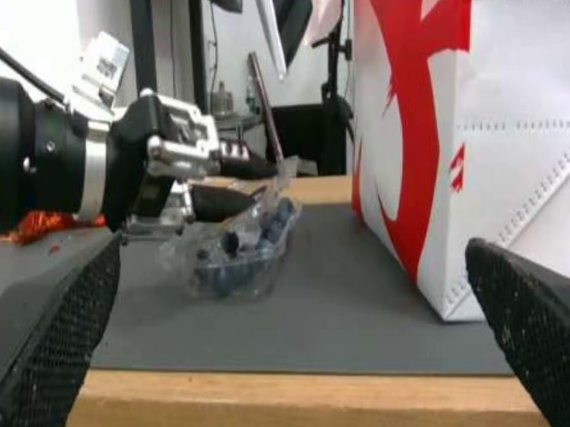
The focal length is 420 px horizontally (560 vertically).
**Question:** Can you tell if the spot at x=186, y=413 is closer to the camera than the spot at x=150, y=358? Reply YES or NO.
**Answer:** YES

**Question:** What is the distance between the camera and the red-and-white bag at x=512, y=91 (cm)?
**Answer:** 25.8 cm

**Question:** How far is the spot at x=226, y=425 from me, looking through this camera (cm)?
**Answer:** 21.6 cm

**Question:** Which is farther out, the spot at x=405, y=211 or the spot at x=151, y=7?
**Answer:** the spot at x=151, y=7

